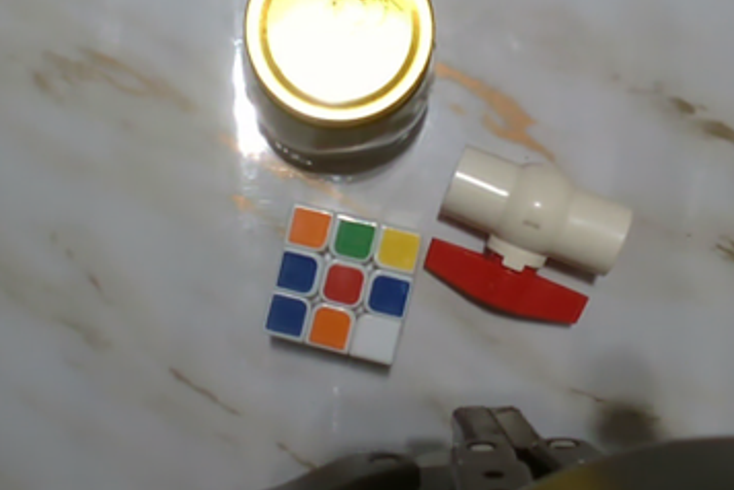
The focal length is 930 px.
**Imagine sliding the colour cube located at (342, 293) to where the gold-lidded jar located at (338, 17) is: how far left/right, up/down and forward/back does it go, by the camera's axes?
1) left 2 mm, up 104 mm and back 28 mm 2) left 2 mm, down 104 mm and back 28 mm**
1)

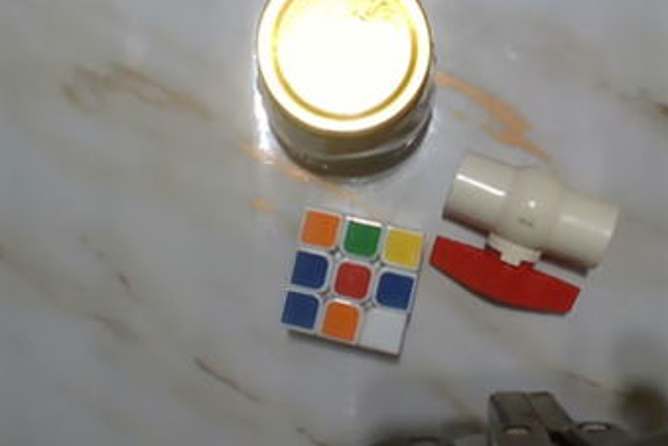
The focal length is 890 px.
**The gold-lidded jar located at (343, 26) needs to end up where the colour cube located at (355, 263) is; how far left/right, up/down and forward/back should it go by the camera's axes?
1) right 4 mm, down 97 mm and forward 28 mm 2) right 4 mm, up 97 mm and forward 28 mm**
1)

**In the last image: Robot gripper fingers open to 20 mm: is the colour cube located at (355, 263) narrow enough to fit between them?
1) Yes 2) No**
2)

